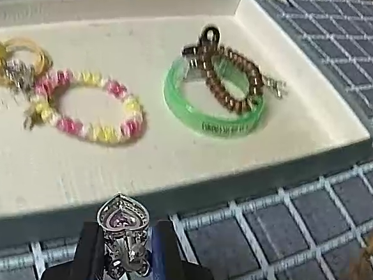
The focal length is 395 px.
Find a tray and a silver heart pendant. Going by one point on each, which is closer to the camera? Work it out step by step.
Tray: at (23, 229), depth ≈ 18.1 cm
Silver heart pendant: at (123, 236), depth ≈ 12.0 cm
Comparison: 12.0 < 18.1
Closer: silver heart pendant
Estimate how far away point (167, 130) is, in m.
0.26
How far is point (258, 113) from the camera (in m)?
0.27
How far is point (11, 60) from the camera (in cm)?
29.1
